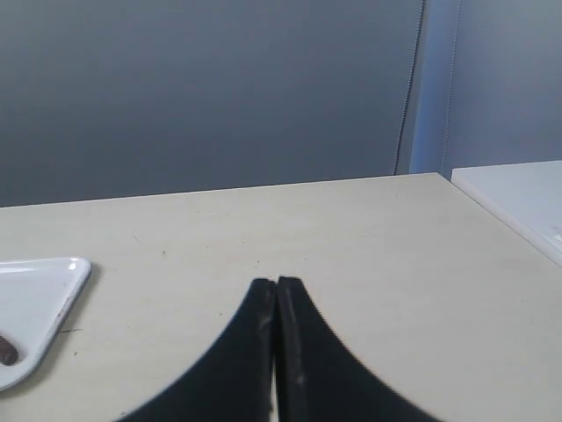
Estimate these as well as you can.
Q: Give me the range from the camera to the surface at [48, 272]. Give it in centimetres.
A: About 49.4 cm.
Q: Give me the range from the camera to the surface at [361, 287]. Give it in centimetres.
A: About 45.6 cm.
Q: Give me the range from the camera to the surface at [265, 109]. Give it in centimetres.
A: About 92.1 cm.
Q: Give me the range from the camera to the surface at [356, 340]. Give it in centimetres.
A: About 38.9 cm.
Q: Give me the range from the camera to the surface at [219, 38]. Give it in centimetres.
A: About 84.0 cm.
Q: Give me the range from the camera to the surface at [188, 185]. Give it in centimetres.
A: About 95.5 cm.
